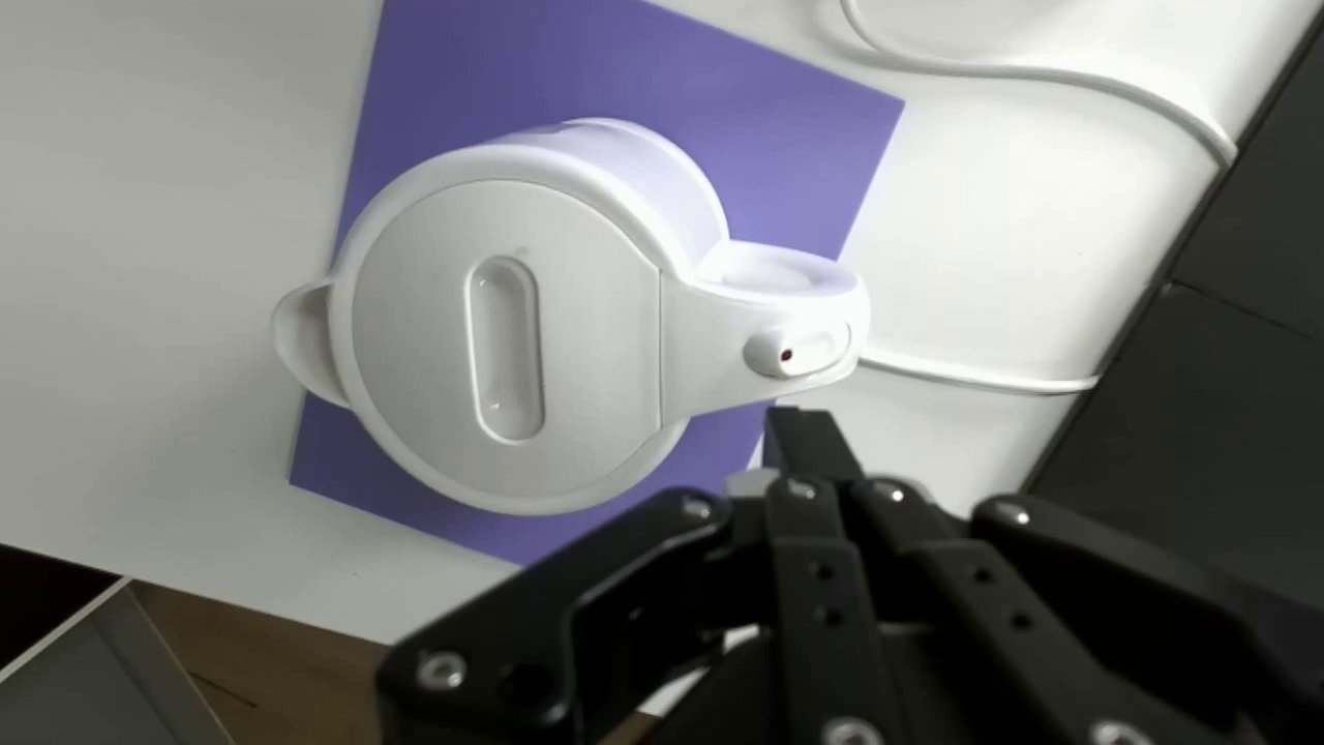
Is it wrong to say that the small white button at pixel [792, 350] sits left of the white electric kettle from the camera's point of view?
yes

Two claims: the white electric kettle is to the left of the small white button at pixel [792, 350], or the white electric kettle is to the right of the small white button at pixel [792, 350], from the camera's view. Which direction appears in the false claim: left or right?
right

